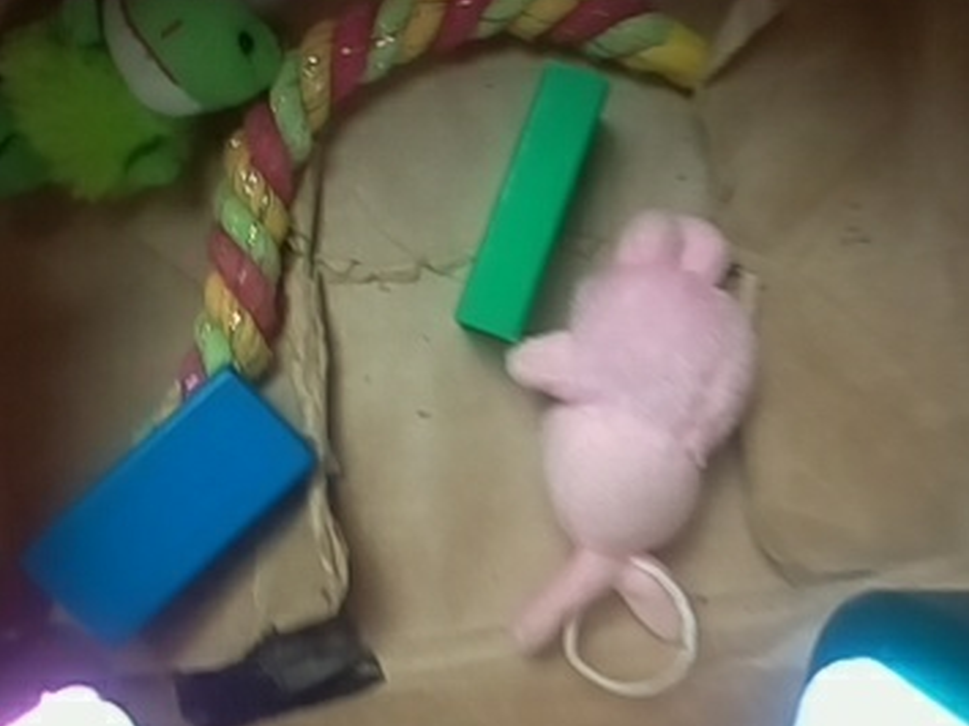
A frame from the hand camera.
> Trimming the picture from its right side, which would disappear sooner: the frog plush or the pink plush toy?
The pink plush toy.
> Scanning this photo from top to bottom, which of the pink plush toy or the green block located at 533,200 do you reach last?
The pink plush toy.
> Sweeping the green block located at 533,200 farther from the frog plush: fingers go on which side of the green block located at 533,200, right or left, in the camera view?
Left.
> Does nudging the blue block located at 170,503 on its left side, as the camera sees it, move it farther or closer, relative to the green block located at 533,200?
Closer.
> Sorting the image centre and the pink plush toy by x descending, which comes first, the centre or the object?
The object.
